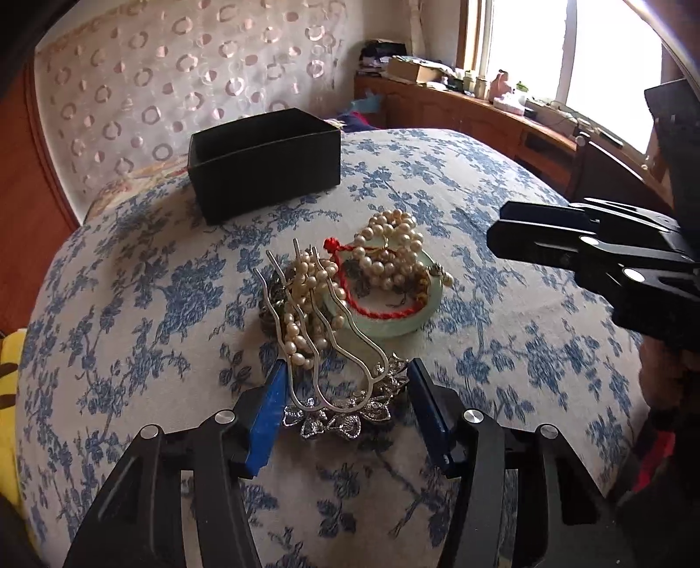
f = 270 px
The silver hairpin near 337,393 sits 12.2cm from the camera.
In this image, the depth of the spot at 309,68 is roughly 146.2cm.
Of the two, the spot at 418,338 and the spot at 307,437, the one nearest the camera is the spot at 307,437.
